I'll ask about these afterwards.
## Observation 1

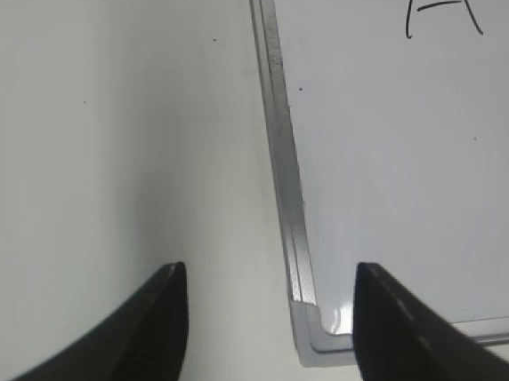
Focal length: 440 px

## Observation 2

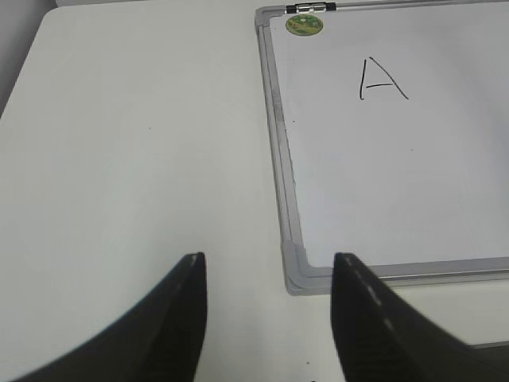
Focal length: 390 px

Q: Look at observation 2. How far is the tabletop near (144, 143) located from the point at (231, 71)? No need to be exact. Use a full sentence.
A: The vector from the tabletop near (144, 143) to the point at (231, 71) has a length of 0.16 m.
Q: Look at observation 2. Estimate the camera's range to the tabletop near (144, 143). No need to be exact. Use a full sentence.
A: The tabletop near (144, 143) lies at roughly 0.46 m from the camera.
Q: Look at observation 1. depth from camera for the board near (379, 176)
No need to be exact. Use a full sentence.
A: In camera coordinates, the board near (379, 176) has a depth of 0.33 m.
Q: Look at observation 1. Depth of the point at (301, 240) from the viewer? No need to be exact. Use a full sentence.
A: The camera is separated from the point at (301, 240) by 0.33 m.
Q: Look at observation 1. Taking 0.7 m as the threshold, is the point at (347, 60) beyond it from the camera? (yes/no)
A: no
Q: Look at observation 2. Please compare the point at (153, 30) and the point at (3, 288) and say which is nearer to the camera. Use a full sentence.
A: When the point at (153, 30) and the point at (3, 288) are compared by distance to the camera, the closer is the point at (3, 288).
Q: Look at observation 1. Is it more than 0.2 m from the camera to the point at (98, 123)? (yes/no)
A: yes
